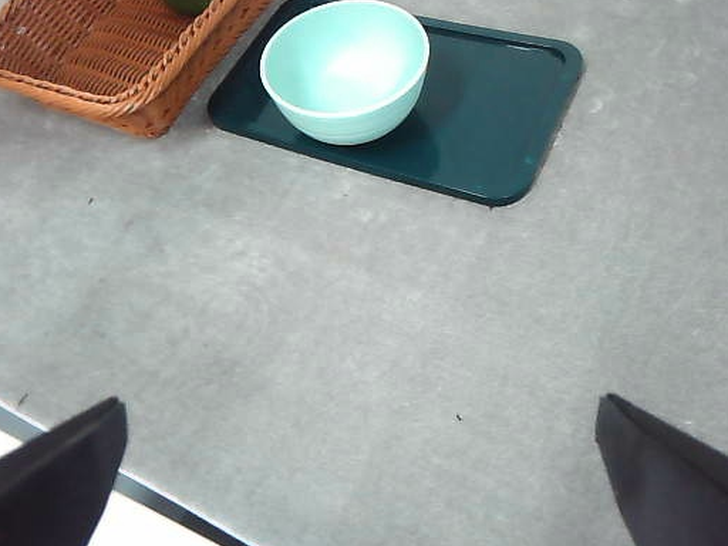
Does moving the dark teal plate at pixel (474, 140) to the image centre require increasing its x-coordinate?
No.

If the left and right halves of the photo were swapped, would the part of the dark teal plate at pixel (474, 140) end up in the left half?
Yes.

